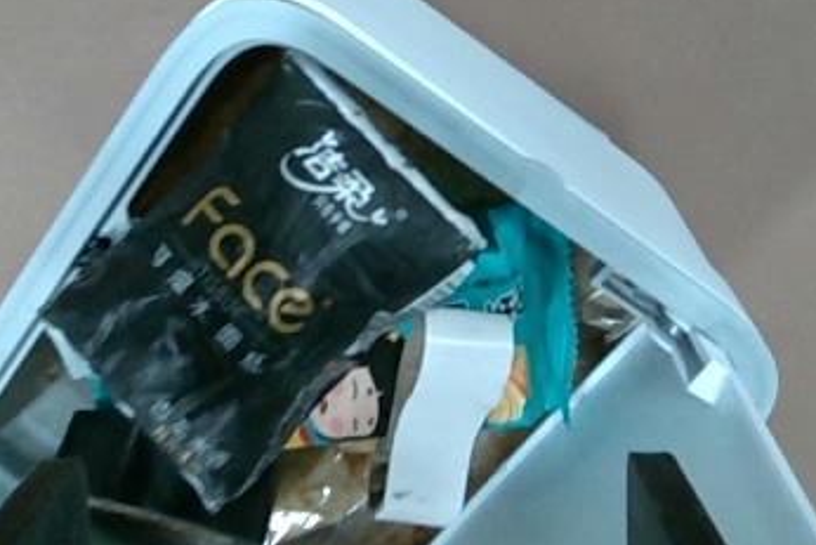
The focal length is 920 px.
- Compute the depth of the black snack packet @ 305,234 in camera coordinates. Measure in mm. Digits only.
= 188
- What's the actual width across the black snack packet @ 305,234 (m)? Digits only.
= 0.049
